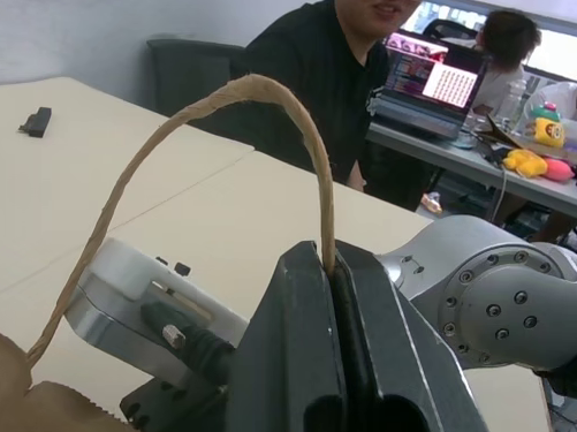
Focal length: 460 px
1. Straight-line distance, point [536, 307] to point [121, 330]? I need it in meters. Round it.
It's about 0.17 meters.
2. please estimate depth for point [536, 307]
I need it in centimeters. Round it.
I'd estimate 19 centimeters.
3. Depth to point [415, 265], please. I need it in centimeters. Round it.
The depth is 21 centimeters.
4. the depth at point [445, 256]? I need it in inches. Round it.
That's 8 inches.
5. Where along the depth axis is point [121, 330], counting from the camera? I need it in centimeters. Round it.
About 14 centimeters from the camera.
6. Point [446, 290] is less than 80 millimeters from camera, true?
No.
